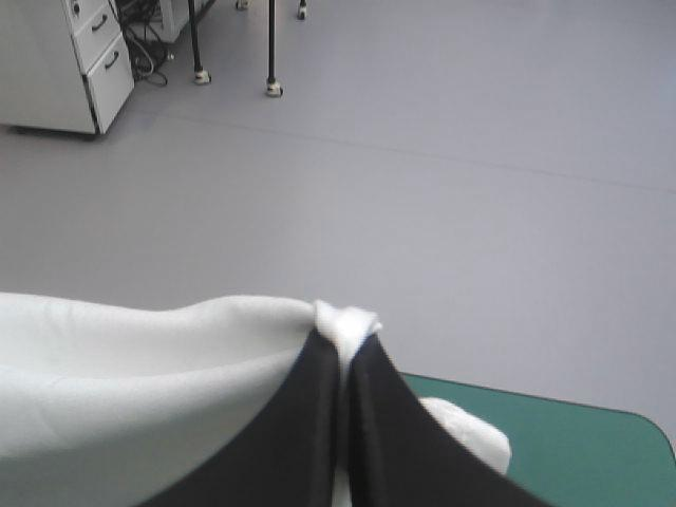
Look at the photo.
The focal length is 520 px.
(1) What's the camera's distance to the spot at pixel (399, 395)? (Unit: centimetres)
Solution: 8.8 cm.
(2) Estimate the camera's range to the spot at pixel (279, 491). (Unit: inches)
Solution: The camera is 2.4 in from the spot at pixel (279, 491).
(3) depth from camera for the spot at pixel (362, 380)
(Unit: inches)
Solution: About 3.7 in from the camera.
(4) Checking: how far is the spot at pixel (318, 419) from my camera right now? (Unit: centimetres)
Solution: That's 8.1 cm.
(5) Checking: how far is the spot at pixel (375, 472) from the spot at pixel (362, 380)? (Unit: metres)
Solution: ~0.028 m
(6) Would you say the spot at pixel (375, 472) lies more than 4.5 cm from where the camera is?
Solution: Yes
